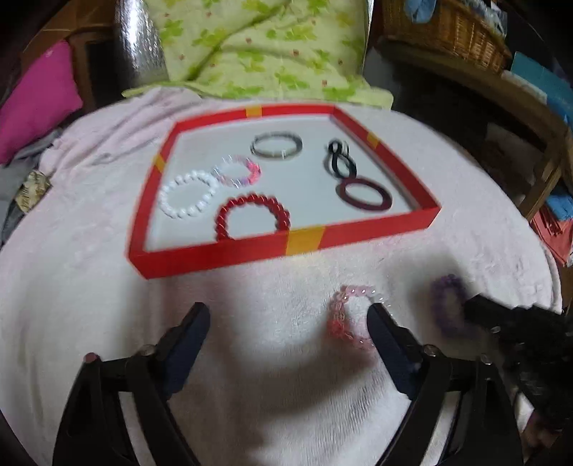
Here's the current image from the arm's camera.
Q: From the camera, how far is point (196,95) (cm)? Roughly is fine. Reply in plain English.
A: Measured from the camera, point (196,95) is 42 centimetres away.
Q: Point (331,294) to point (396,286), how far (cm)? Roughly is fine. Reply in plain English.
A: The 3D distance between point (331,294) and point (396,286) comes to 5 centimetres.
Q: depth of point (331,294)
(Unit: cm) Roughly is fine. Reply in plain English.
A: Point (331,294) lies at roughly 15 centimetres from the camera.
Q: camera to point (250,133) longer than camera to point (396,286)?
A: Yes.
Q: What's the distance between point (250,133) and point (347,64) (cm)? Roughly is fine. Reply in plain English.
A: The distance from point (250,133) to point (347,64) is 63 centimetres.
Q: What's the depth of point (158,157) in this frame (cm)? Roughly is fine. Reply in plain English.
A: The distance between the lens and point (158,157) is 21 centimetres.
Q: Point (347,64) closer than point (140,288)?
A: No.
